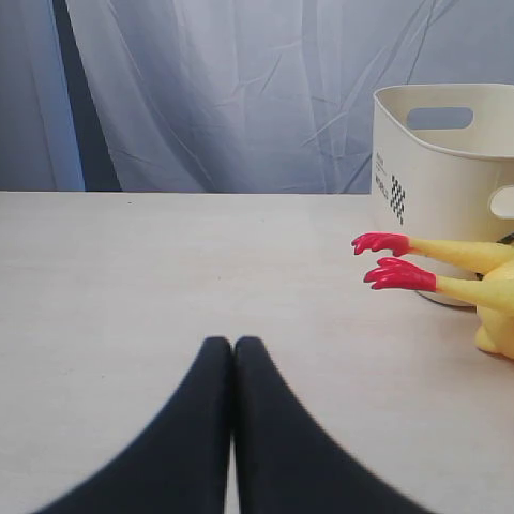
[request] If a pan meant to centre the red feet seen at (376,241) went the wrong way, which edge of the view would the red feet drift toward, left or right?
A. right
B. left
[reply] A. right
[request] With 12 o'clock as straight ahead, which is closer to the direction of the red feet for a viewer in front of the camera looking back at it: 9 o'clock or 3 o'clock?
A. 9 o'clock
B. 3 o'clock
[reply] A. 9 o'clock
